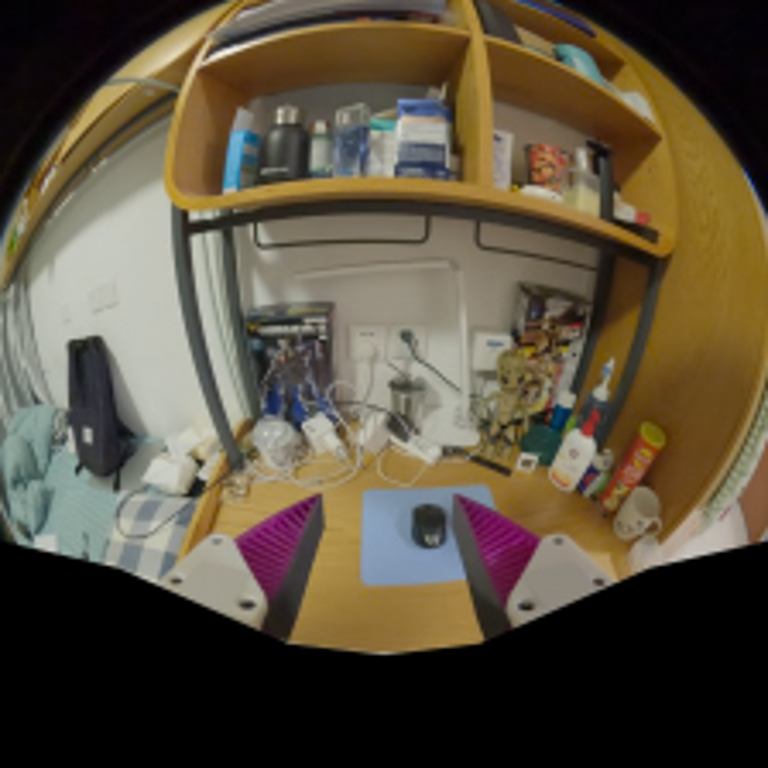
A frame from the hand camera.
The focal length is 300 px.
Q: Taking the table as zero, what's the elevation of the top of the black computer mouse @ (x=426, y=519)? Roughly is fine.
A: 5 cm
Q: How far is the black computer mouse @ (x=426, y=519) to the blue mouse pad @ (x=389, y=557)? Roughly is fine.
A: 10 cm
